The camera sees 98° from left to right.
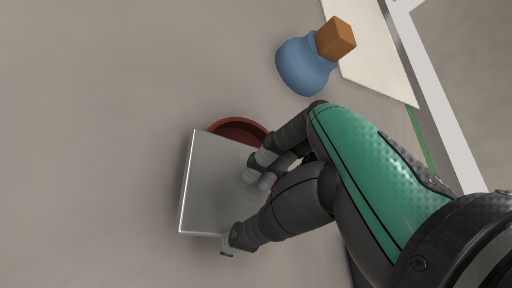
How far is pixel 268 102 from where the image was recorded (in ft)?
1.049

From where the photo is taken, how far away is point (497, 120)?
157.78 inches

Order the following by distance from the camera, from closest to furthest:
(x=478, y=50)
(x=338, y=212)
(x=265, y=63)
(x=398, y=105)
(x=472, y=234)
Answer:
(x=472, y=234), (x=338, y=212), (x=265, y=63), (x=398, y=105), (x=478, y=50)

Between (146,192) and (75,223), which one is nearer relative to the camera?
(75,223)

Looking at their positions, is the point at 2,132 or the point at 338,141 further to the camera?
the point at 2,132

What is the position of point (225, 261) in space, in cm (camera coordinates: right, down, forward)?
(-2.9, 11.2, 21.2)

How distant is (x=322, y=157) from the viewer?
0.349ft

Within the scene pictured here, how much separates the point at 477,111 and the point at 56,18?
597.2 cm

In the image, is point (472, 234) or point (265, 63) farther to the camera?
point (265, 63)

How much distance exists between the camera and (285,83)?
35.6 centimetres

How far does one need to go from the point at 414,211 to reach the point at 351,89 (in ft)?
1.509

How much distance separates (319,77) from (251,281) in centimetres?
28.9

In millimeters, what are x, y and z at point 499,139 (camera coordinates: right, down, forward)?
(4317, -80, 3966)

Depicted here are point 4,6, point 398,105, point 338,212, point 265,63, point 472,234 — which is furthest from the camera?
point 398,105

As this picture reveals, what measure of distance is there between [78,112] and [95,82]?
0.108ft

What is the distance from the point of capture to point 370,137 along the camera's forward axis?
9.7cm

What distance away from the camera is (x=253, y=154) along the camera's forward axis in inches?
7.34

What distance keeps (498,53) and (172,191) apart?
6164mm

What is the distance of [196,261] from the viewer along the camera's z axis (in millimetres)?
198

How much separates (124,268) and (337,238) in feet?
0.831

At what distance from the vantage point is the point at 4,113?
16.1cm

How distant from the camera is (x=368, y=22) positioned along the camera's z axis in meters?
0.675

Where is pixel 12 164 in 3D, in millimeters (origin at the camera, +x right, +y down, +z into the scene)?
(-168, 14, 155)
